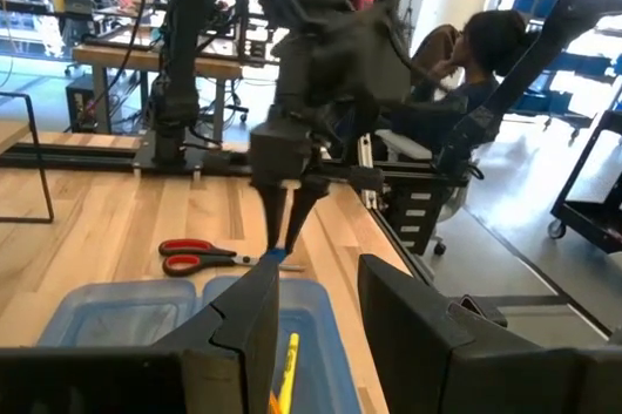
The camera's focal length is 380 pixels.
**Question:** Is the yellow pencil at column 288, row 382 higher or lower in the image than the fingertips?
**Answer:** lower

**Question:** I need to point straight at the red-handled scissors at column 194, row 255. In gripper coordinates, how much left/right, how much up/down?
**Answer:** 13.1 cm to the left, 18.0 cm down

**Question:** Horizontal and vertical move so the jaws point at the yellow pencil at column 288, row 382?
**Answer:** 0.6 cm to the left, 22.0 cm down

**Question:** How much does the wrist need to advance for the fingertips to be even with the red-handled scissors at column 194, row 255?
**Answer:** 36.0 cm

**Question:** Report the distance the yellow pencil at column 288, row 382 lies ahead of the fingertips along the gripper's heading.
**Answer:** 17.9 cm

